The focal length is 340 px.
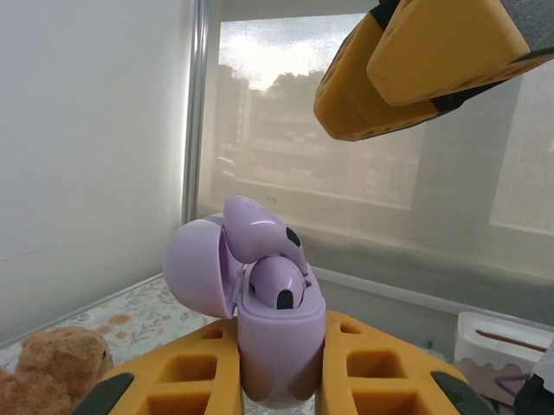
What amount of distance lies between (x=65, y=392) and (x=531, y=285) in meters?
0.824

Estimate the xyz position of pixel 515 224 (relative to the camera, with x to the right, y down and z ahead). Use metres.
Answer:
(0.490, 0.034, 0.683)

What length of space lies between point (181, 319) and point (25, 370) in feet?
1.015

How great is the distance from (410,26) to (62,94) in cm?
68.9

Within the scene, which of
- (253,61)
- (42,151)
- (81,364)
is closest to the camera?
(81,364)

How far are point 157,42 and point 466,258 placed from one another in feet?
2.762

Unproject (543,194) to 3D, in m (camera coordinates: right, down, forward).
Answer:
(0.526, -0.026, 0.657)

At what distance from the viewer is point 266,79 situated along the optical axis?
86.0cm

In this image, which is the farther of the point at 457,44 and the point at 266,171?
the point at 266,171

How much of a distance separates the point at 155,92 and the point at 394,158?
577mm

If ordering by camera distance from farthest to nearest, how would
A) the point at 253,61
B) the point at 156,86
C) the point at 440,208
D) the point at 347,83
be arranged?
the point at 253,61 → the point at 156,86 → the point at 440,208 → the point at 347,83

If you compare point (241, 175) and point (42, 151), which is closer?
point (42, 151)

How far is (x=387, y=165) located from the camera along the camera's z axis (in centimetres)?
77.2

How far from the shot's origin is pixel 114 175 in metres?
0.748

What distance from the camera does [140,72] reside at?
0.757 meters

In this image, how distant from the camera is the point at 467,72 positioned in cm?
9.6

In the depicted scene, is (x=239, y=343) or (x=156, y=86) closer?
(x=239, y=343)

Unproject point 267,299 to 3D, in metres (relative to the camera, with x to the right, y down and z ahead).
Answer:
(-0.001, 0.020, 0.073)

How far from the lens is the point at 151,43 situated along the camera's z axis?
0.768 metres

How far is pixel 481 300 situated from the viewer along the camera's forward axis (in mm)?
725

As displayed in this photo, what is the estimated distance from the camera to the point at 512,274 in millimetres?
697

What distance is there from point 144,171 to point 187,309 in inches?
13.65

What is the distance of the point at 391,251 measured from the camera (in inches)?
31.20
